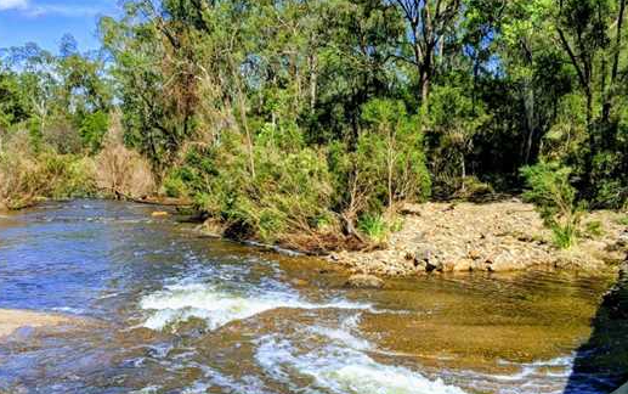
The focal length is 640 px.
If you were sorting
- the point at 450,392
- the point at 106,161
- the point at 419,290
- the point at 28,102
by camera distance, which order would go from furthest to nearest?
1. the point at 28,102
2. the point at 106,161
3. the point at 419,290
4. the point at 450,392

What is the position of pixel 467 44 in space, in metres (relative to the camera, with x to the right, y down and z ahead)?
(6.55, -6.56, 28.62)

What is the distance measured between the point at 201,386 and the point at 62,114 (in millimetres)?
67291

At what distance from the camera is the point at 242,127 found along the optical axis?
25.7 metres

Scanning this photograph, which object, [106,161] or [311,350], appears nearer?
[311,350]

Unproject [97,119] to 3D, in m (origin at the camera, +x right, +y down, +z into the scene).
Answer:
(-21.81, -7.78, 63.10)

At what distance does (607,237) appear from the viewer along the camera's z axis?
54.9 ft

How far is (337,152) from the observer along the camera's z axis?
1852cm

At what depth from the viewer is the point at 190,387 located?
790 cm

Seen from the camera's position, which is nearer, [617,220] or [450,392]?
[450,392]

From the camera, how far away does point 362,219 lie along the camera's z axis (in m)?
17.7

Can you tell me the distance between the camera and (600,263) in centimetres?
1496

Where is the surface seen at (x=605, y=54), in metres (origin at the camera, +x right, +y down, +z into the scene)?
(8.11, -3.97, 18.85)

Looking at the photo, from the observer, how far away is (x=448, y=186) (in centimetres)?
2675

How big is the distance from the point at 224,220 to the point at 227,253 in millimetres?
4016

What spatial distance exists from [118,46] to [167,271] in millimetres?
29543

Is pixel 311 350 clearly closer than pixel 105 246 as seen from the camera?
Yes

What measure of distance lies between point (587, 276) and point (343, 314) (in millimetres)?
6024

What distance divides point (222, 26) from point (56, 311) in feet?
73.1

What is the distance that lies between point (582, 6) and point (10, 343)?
17.2 m

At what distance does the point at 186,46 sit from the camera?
1273 inches

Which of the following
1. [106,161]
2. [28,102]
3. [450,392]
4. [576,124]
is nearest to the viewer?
[450,392]

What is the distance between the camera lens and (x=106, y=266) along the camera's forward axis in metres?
16.3
